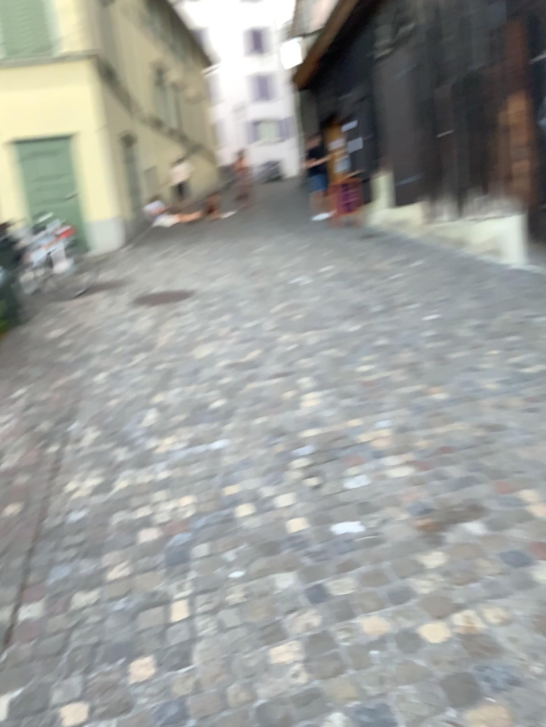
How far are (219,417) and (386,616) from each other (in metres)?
1.88

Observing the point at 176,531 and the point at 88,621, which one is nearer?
the point at 88,621

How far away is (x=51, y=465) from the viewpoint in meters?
3.19

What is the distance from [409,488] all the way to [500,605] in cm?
74

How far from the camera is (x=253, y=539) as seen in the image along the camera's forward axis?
7.58ft

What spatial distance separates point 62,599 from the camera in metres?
2.12

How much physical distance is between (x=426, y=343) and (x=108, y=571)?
2.94 metres

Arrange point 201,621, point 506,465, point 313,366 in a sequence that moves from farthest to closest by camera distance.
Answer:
point 313,366 > point 506,465 > point 201,621

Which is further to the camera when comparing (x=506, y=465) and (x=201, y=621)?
(x=506, y=465)

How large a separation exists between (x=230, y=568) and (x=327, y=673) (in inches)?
23.3

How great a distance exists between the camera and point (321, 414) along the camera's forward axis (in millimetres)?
3412

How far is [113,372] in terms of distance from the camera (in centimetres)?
466

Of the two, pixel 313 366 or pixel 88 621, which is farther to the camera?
pixel 313 366

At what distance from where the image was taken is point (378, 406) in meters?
3.44

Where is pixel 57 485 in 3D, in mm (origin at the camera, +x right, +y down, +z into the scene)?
(-1038, 629, 2957)

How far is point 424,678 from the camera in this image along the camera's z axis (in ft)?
5.22

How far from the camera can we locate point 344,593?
195 cm

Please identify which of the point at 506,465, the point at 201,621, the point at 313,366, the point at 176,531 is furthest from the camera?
the point at 313,366

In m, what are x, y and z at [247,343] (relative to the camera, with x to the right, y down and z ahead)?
(-0.20, -0.10, 4.98)

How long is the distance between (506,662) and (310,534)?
0.85 meters

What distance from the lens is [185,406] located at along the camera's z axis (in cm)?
378

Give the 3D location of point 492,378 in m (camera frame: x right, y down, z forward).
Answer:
(1.31, 0.13, 3.64)

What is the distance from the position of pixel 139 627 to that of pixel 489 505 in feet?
4.41
